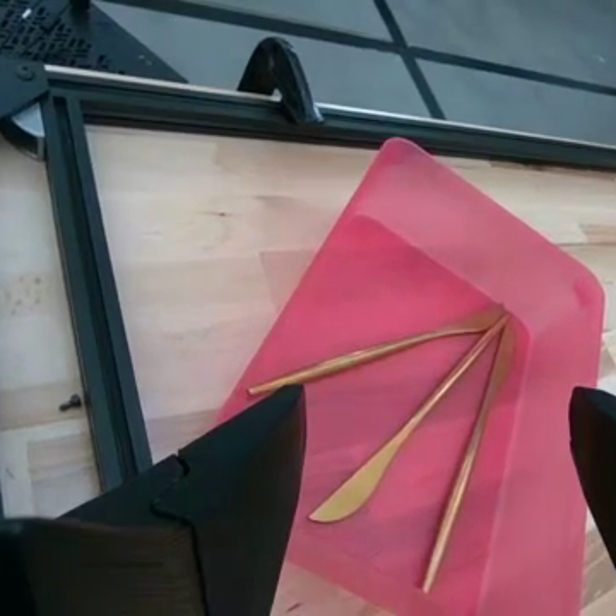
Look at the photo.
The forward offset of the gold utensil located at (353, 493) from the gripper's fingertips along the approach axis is 14.4 cm.
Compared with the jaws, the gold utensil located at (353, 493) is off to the left.
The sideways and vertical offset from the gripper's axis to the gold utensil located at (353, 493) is 2.8 cm to the left and 13.2 cm down.
